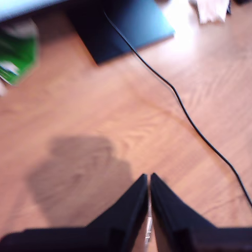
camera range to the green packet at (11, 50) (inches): 17.3
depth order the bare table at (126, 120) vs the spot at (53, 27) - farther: spot at (53, 27)
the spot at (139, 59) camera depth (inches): 18.5
